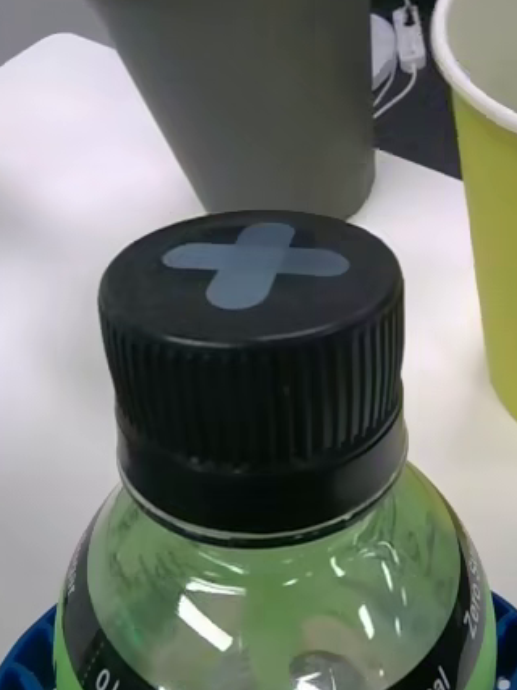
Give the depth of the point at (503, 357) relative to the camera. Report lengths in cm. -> 35.5
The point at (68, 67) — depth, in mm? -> 869
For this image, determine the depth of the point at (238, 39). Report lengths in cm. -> 38.6
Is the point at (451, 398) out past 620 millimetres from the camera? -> No.
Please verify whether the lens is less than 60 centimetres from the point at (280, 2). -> Yes.
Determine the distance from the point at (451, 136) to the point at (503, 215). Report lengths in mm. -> 1602
